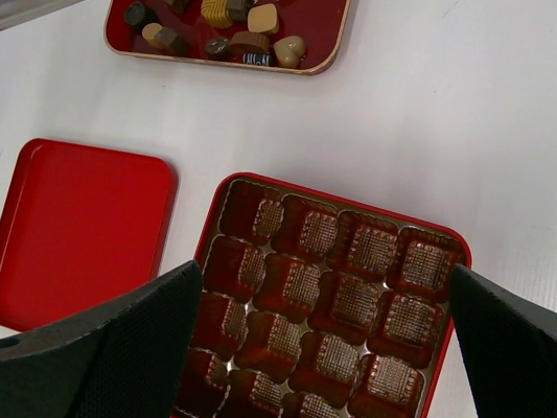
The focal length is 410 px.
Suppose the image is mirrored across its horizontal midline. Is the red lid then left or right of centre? Left
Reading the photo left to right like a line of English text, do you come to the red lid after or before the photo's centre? Before
